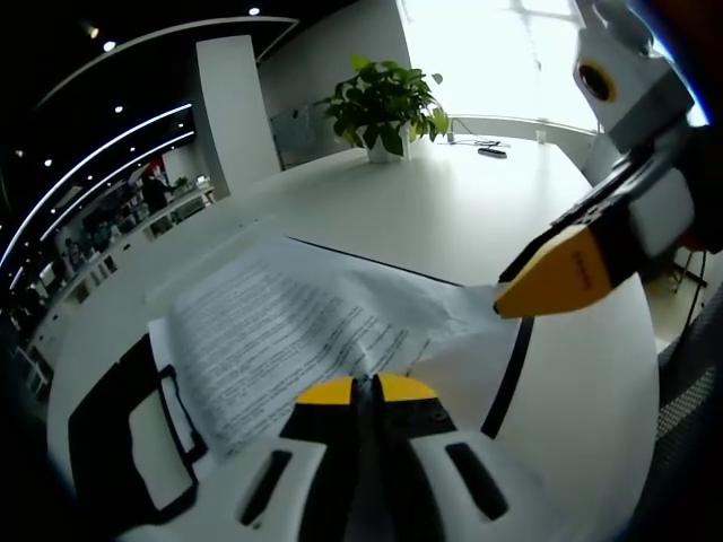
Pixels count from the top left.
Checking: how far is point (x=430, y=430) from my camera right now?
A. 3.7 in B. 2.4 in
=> B. 2.4 in
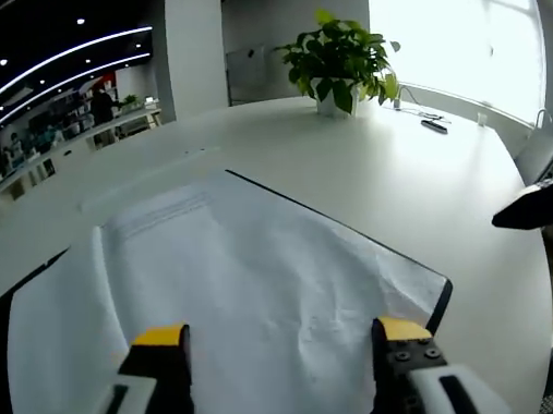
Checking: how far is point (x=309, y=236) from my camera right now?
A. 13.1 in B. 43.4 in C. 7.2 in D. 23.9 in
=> C. 7.2 in
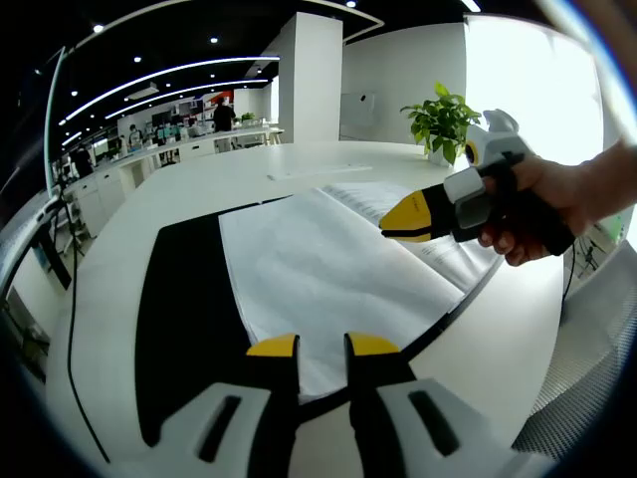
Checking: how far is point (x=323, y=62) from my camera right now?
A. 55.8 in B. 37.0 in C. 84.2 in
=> C. 84.2 in
